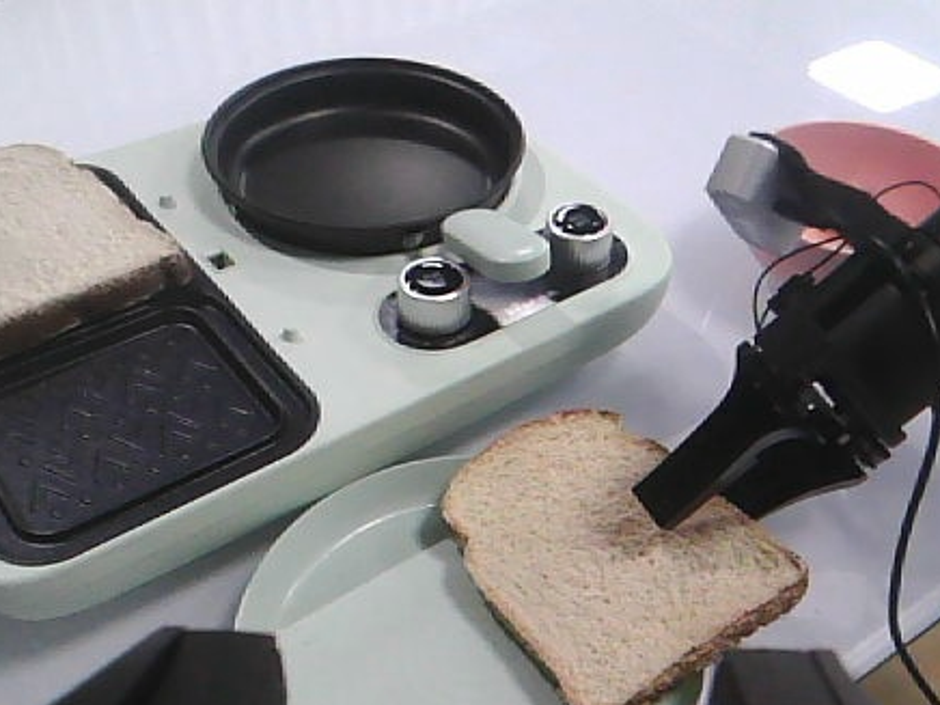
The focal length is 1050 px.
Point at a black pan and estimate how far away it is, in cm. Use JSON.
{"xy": [343, 156], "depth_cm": 58.4}
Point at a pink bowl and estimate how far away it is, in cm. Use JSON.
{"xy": [872, 156], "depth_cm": 61.7}
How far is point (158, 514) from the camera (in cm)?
39.8
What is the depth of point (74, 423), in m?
0.440
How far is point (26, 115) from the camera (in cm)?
70.9
